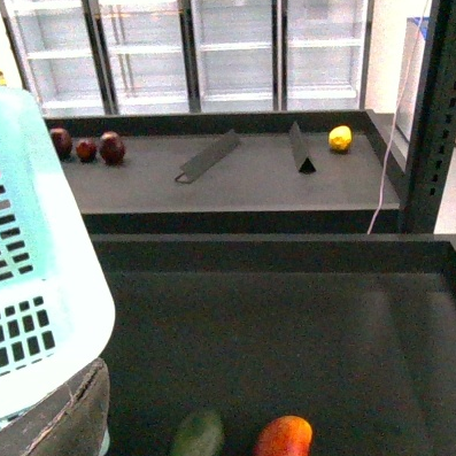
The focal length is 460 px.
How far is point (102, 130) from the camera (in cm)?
153.4
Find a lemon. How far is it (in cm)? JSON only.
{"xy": [341, 138], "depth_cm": 135.1}
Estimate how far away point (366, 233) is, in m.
0.922
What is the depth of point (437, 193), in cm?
80.4
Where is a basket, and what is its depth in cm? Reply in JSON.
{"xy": [1, 302], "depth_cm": 44.3}
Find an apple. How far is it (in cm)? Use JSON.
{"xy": [111, 145], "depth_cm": 131.7}
